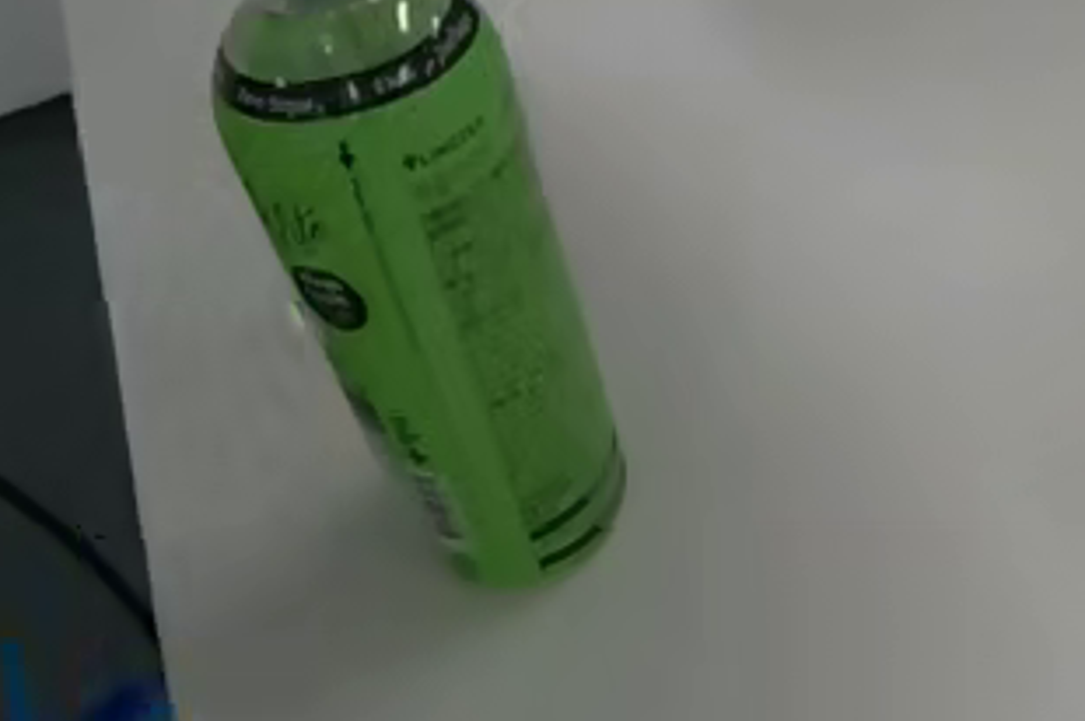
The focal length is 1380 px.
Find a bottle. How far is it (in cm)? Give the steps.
Pixel: (379, 134)
Opposite edges: (281, 255), (527, 136)
Apparent size = sqrt((527 - 281)^2 + (255 - 136)^2) = 273 px
True size: about 5.8 cm
Depth = focal length * true size / apparent size = 1380 * 5.8 / 273 = 29.3 cm
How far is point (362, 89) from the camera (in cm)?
26.8
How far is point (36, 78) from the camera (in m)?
1.955
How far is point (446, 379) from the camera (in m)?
0.316
